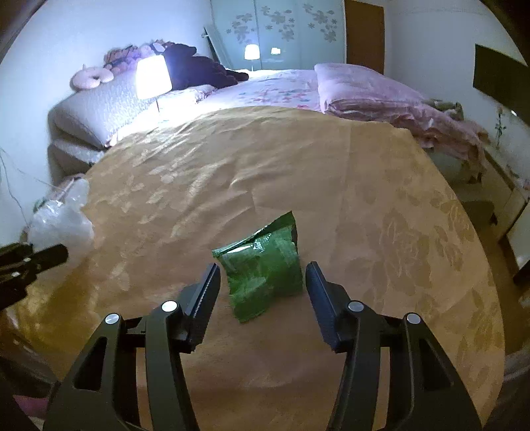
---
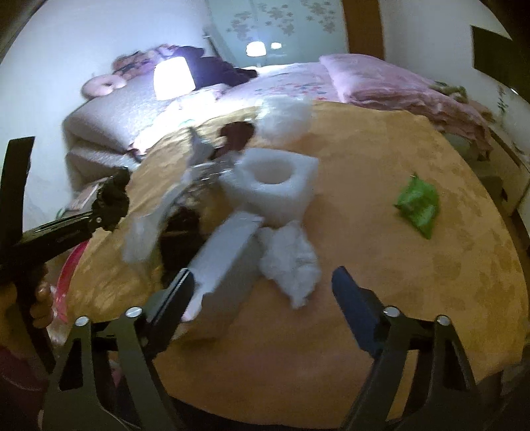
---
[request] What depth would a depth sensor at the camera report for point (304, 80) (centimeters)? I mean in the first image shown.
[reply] 123.4 cm.
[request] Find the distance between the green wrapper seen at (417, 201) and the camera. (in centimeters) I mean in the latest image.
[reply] 15.5 cm.
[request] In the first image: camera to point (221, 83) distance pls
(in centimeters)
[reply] 129.2 cm.
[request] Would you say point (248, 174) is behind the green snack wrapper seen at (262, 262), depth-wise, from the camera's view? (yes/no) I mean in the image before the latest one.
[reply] Yes.
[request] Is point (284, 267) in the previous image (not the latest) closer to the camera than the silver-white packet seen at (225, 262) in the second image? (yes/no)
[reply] Yes.
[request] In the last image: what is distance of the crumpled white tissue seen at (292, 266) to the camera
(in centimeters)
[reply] 14.4 cm.
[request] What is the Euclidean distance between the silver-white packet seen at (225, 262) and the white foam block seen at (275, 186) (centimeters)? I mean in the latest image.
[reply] 7.2 cm.
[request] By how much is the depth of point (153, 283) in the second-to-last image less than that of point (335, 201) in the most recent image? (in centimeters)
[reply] 6.5 cm.
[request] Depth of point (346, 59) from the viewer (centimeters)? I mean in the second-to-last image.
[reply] 243.2 cm.
